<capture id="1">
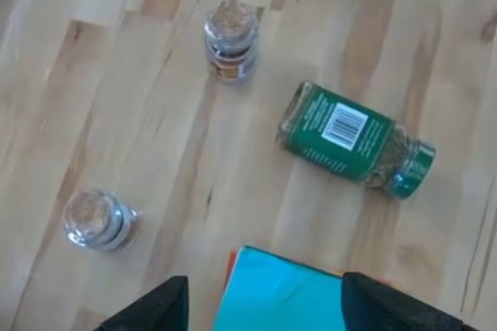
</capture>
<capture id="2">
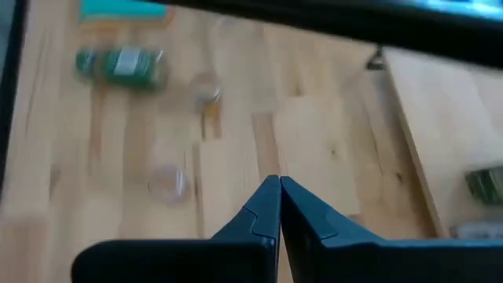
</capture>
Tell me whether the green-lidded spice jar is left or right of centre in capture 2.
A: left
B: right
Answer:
A
